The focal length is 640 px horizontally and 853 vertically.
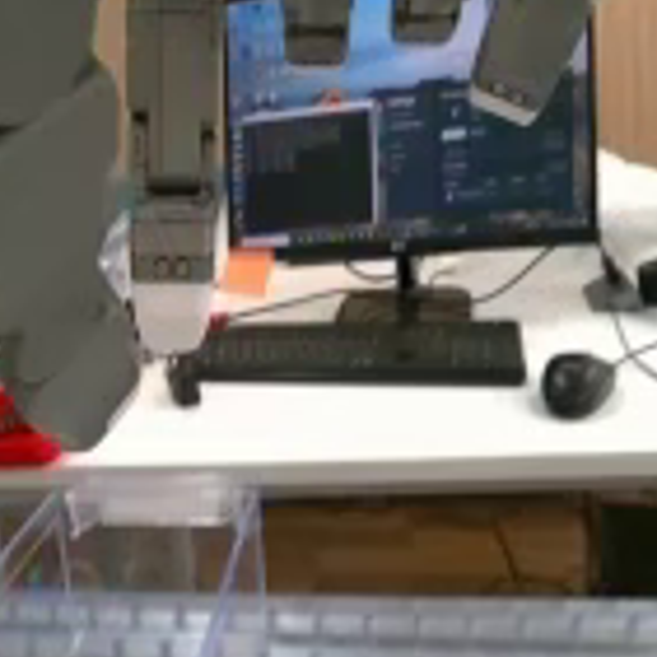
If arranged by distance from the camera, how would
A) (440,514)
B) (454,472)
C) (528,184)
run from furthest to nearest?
(440,514) > (528,184) > (454,472)

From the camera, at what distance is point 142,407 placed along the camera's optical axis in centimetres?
77.1

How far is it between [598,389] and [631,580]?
383 millimetres

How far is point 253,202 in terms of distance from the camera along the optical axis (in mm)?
1009

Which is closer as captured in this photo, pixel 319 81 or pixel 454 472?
pixel 454 472

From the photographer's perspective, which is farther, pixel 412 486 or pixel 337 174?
pixel 337 174

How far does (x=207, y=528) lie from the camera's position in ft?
1.03

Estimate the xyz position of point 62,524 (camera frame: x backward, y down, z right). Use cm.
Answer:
(-30.8, 7.3, -13.1)

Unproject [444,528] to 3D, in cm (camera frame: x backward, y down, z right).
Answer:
(-202.0, 46.0, 35.1)

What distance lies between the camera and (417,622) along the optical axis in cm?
32.5

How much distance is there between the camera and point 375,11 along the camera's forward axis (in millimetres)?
946

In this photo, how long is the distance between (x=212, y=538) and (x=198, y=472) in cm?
32.5

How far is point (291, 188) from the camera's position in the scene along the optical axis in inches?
39.17

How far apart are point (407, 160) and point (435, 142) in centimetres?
4.5

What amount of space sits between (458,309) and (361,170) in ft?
0.70

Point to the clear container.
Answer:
(160, 505)

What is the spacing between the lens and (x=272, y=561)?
6.390 feet

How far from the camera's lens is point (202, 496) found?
0.31m
